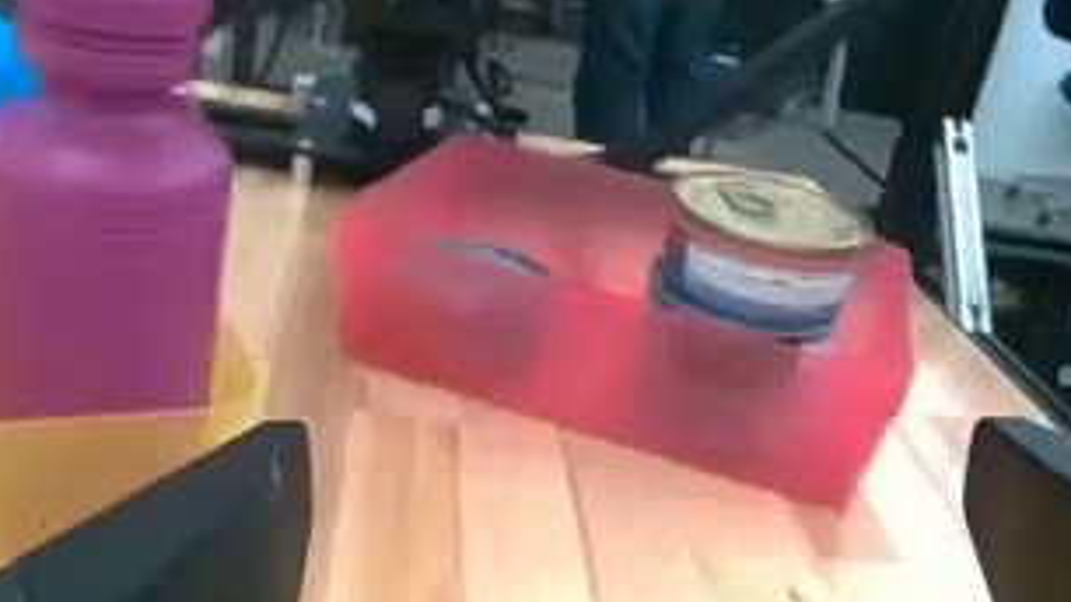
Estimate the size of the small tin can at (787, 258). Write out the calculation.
True size ≈ 7.5 cm
Edge pixels: (676, 227), (855, 278)
Size in pixels = sqrt((855 - 676)^2 + (278 - 227)^2) = 186 px
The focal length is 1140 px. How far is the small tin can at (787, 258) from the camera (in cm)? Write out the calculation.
Depth = focal length * true size / size in pixels = 1140 * 7.5 / 186 = 46.0 cm
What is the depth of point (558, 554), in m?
0.409
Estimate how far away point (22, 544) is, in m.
0.318
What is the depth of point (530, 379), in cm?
49.1
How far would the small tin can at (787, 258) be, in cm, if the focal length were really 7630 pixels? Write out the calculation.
Depth = focal length * true size / size in pixels = 7630 * 7.5 / 186 = 307.7 cm
